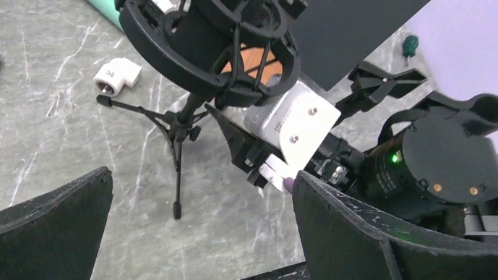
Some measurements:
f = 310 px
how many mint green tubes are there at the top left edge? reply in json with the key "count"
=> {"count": 1}
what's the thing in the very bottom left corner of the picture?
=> it looks like one of the gripper's dark fingers.
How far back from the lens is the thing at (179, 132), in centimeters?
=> The thing at (179, 132) has a depth from the camera of 40.0 cm.
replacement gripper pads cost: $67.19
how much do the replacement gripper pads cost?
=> the replacement gripper pads cost $67.19.
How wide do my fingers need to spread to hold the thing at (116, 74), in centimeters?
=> From the image, the width of the thing at (116, 74) is estimated at 3.8 cm.
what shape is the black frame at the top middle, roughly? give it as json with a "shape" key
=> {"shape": "ring"}
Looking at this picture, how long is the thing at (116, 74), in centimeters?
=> The longest visible dimension of the thing at (116, 74) is 6.4 cm.
